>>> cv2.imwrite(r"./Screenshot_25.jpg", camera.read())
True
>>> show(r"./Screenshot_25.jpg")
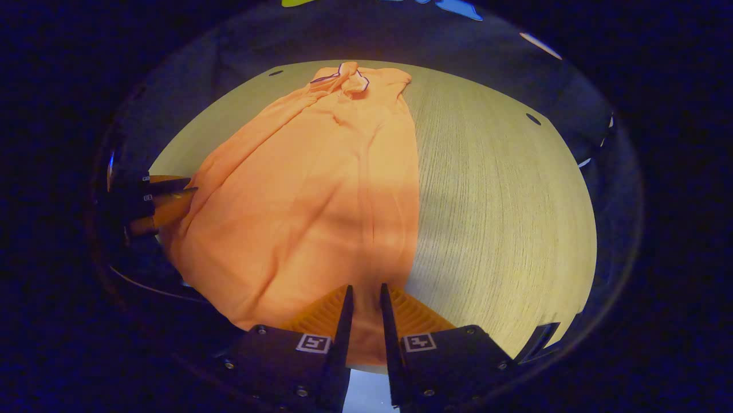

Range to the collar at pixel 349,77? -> 0.267 m
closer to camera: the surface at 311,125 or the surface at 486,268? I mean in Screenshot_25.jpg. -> the surface at 486,268
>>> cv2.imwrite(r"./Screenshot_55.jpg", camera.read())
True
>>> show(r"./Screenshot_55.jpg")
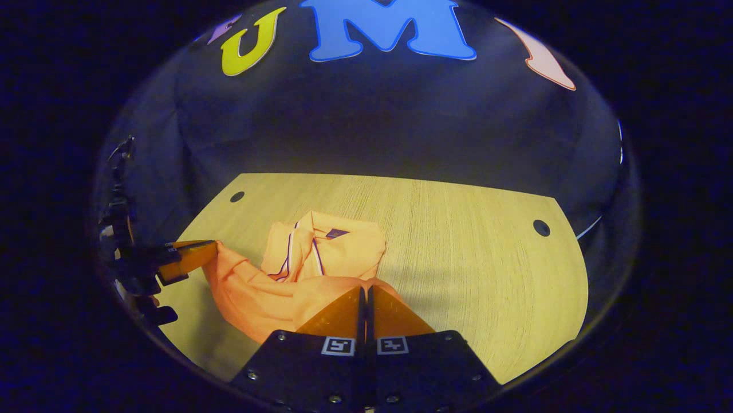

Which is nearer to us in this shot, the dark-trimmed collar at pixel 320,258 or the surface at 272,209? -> the dark-trimmed collar at pixel 320,258
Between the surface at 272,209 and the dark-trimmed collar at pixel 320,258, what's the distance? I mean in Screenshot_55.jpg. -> 0.224 m
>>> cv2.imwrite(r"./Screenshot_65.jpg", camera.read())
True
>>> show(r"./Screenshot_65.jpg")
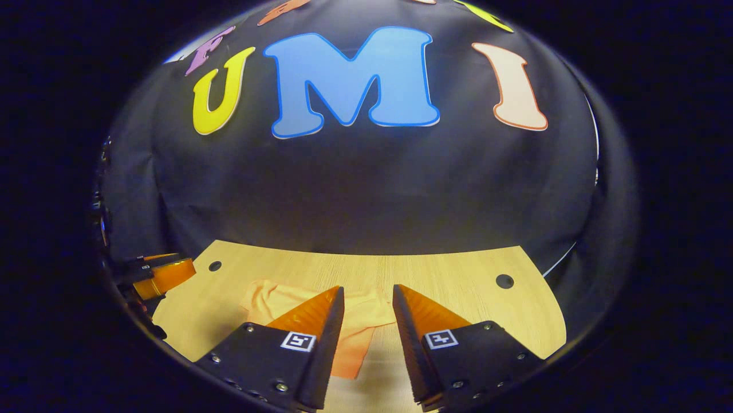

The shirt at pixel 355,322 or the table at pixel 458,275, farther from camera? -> the table
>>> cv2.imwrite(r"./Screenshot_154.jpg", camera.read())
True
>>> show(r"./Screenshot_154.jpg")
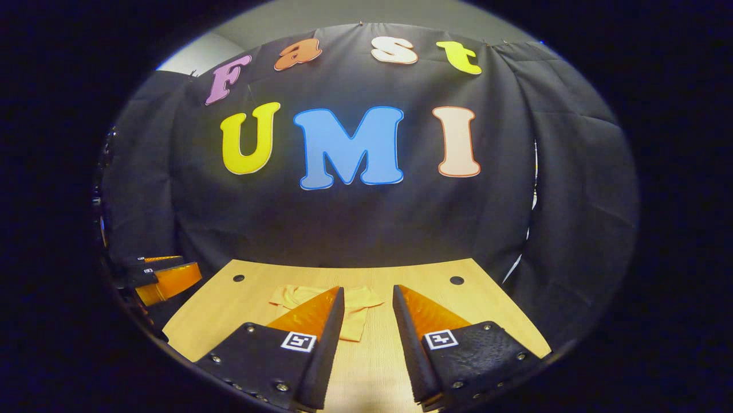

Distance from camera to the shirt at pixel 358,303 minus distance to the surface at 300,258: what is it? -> -0.206 m
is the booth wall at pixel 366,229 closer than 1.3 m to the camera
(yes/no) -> yes
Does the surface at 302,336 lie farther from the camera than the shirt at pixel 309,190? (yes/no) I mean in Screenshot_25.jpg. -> no
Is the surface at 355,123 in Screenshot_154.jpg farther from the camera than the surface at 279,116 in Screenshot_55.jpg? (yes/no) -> yes
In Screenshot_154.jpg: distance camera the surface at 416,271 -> 0.638 m
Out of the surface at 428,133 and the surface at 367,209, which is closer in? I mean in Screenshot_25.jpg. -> the surface at 367,209
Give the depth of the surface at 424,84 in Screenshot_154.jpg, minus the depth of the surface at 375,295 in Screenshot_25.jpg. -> 0.373 m
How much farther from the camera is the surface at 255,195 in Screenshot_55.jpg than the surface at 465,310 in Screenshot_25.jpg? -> 0.343 m
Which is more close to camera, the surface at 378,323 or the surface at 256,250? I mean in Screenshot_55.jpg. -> the surface at 378,323
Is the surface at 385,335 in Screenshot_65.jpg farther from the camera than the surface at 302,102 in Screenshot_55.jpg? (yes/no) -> no
